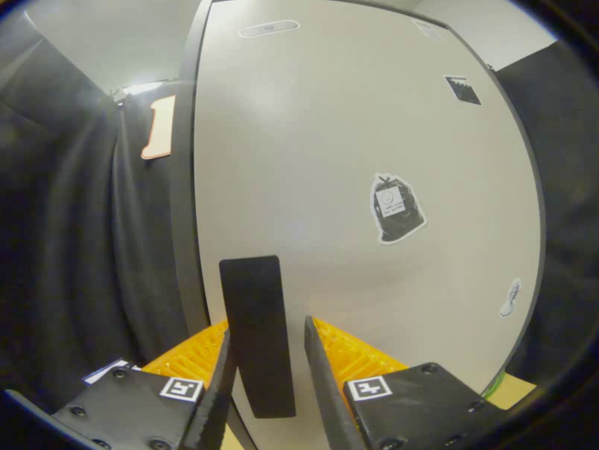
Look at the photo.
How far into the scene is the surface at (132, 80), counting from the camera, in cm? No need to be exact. 79
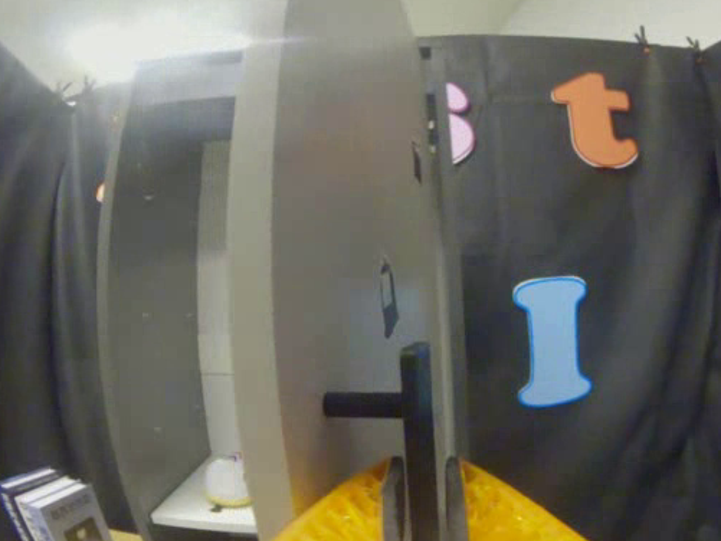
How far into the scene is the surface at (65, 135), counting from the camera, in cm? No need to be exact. 106
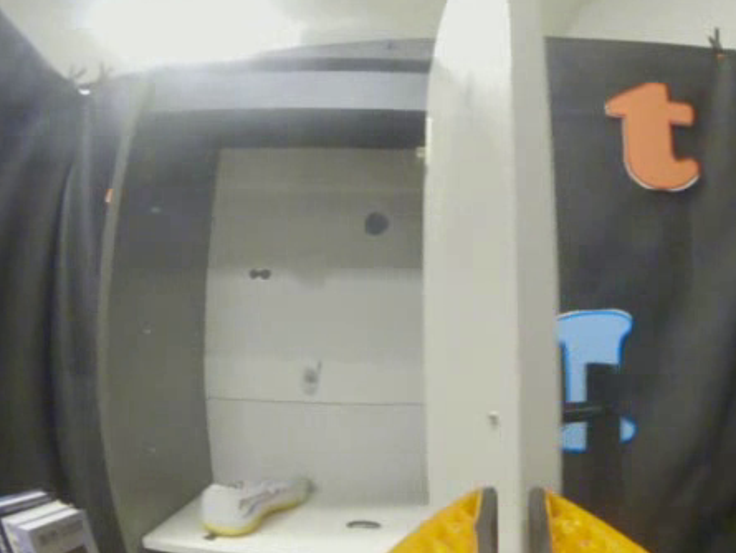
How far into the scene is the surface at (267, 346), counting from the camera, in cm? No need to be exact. 81
